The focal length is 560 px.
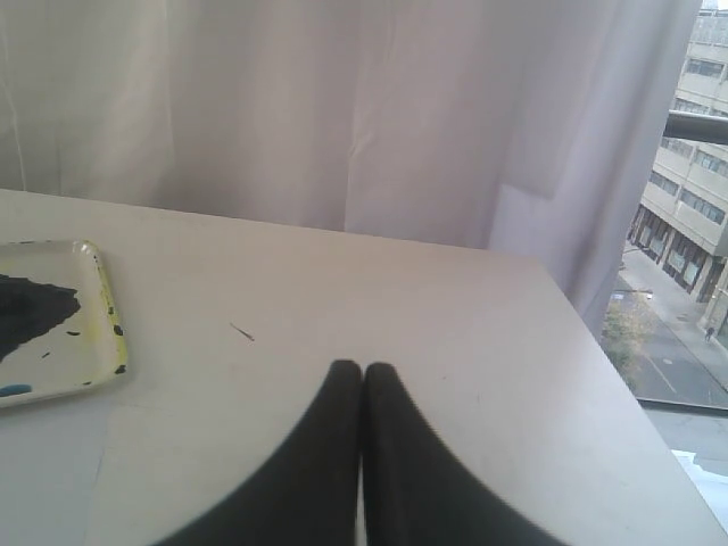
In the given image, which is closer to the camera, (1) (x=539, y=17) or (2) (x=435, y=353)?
(2) (x=435, y=353)

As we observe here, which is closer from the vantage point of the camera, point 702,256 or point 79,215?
point 79,215

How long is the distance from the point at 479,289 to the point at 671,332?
1.81 meters

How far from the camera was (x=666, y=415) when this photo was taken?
162.4cm

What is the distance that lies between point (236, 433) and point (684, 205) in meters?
2.33

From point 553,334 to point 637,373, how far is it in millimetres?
1492

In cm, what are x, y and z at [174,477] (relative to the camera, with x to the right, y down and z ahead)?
(-11.8, 14.3, 35.5)

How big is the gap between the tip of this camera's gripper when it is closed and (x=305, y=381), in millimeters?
345

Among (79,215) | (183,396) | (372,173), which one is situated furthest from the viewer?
(372,173)

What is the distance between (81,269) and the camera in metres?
0.57

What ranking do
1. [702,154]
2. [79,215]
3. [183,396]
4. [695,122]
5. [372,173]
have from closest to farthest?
[183,396], [79,215], [372,173], [695,122], [702,154]

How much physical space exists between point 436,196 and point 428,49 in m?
0.20

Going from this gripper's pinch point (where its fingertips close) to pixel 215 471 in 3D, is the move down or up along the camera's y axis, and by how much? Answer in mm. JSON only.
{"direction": "down", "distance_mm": 110}

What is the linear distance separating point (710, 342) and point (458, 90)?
1854 mm

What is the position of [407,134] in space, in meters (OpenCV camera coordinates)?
(0.061, -0.155, 0.758)

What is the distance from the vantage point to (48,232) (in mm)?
641

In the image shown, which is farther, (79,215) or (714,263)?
(714,263)

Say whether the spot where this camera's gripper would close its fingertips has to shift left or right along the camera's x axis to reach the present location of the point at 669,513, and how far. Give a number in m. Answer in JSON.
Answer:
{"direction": "right", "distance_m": 0.205}

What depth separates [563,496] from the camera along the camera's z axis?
0.38m

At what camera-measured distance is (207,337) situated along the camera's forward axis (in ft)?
1.62

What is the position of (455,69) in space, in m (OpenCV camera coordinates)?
(0.120, -0.232, 0.725)

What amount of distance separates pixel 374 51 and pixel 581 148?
0.31m

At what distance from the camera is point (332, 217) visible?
80.3cm

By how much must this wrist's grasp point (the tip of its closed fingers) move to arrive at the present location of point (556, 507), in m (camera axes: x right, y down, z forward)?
(0.127, 0.137, 0.249)

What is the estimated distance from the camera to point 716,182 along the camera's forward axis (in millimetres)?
2141

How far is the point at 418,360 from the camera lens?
50.2 cm

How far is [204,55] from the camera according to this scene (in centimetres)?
72.3
